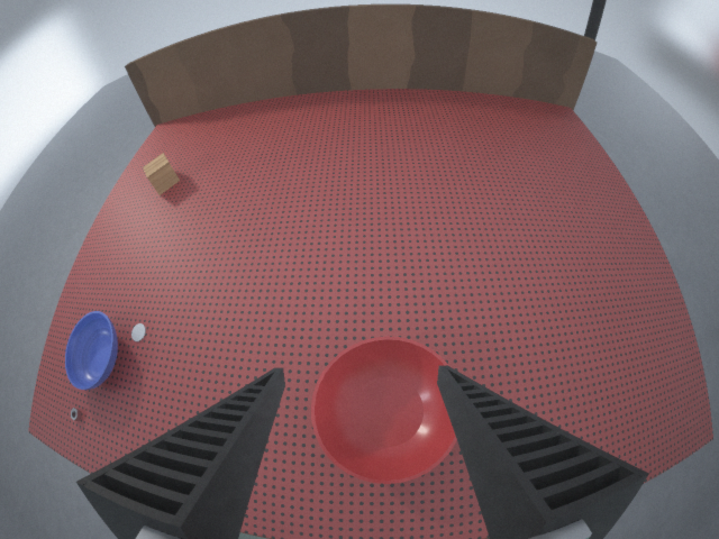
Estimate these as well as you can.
which farther the block at x=161, y=174 vs the bowl at x=382, y=411: the block
lens-to-nut at x=75, y=414 distance: 0.243 m
the coin at x=138, y=332 distance from viewpoint: 0.311 m
farther from lens, the spot at x=293, y=385 or the spot at x=390, y=43: the spot at x=390, y=43
depth at the spot at x=498, y=89: 0.540 m
estimated depth of the spot at x=657, y=221: 1.148 m
the spot at x=442, y=125 observed depth: 0.484 m
the spot at x=233, y=148 distance to camera: 0.489 m
